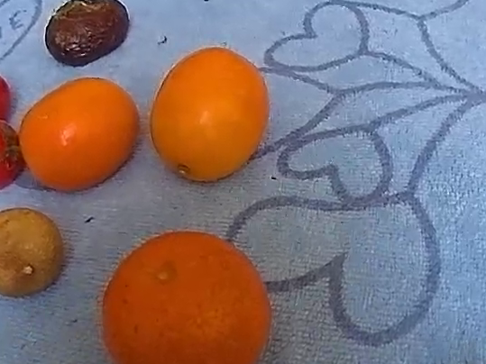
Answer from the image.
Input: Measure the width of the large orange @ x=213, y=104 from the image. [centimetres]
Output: I'd estimate 3.6 centimetres.
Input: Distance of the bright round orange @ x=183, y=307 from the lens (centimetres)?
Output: Somewhere near 11.7 centimetres.
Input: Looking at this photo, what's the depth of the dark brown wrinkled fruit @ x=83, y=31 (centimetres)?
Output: The camera is 22.8 centimetres from the dark brown wrinkled fruit @ x=83, y=31.
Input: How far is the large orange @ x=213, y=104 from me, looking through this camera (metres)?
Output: Somewhere near 0.162 metres.
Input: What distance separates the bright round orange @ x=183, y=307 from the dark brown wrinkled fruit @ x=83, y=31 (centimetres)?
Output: 16.6 centimetres or so.
